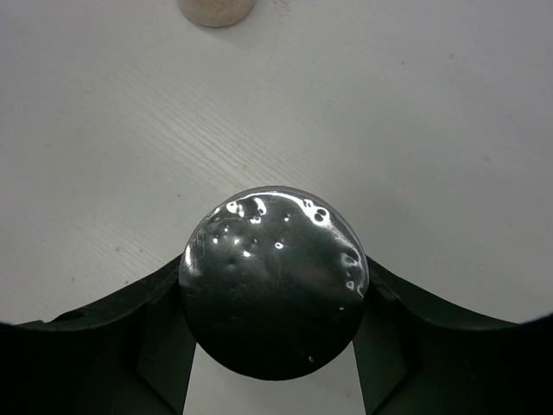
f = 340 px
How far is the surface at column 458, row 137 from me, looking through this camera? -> About 26.0 cm.
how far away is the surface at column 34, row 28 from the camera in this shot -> About 25.5 cm.
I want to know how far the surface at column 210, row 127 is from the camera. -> About 25.5 cm.
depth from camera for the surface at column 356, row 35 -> About 26.2 cm.
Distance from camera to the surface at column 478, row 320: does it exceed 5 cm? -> Yes.
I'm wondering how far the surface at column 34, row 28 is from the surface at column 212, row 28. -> About 13.4 cm.
